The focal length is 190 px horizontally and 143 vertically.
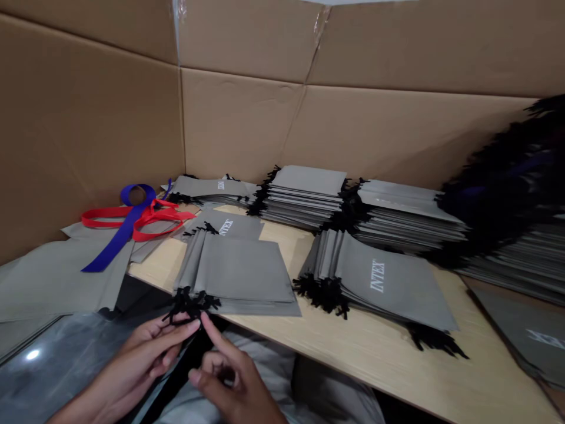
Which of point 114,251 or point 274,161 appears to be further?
point 274,161

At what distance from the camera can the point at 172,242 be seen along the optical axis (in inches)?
14.86

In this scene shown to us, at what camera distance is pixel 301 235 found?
0.543 m

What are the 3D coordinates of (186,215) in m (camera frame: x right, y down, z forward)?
(-0.257, 0.013, 0.460)

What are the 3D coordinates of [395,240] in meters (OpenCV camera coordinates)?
(0.257, 0.089, 0.526)

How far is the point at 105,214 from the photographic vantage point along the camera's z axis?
13.75 inches

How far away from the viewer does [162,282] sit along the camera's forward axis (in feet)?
0.969

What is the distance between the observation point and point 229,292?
0.300 meters

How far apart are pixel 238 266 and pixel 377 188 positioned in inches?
18.73

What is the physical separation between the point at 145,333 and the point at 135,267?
0.143 meters

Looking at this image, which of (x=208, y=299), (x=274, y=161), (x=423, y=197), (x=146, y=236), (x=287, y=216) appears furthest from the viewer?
(x=274, y=161)

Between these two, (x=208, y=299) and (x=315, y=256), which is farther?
(x=315, y=256)

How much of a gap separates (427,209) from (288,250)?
342mm

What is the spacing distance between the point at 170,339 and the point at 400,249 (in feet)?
1.762

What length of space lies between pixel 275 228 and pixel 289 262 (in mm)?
143

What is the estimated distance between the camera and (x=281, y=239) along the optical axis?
49.8 cm

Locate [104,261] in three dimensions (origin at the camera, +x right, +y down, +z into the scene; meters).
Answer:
(-0.320, 0.123, 0.271)

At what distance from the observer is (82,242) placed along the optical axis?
287mm

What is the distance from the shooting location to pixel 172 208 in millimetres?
447

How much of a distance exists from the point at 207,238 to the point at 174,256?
85 mm

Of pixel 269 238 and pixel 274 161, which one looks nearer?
pixel 269 238

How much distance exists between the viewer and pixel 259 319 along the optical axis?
0.299 m

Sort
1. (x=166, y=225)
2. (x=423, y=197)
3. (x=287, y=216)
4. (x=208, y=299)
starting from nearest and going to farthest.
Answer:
(x=208, y=299) → (x=166, y=225) → (x=287, y=216) → (x=423, y=197)
